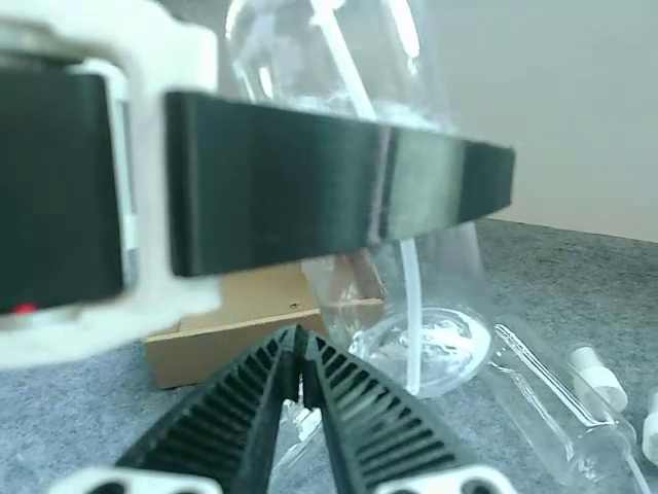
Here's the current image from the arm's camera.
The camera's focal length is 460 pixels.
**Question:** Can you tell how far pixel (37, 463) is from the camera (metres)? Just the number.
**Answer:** 0.256

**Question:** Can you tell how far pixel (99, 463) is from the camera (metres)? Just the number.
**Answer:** 0.253

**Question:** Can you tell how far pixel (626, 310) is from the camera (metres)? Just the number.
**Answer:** 0.323

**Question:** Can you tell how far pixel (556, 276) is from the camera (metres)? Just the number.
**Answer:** 0.366

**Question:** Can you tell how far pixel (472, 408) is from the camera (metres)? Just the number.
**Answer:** 0.263

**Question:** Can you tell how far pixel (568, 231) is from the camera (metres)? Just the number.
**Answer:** 0.423

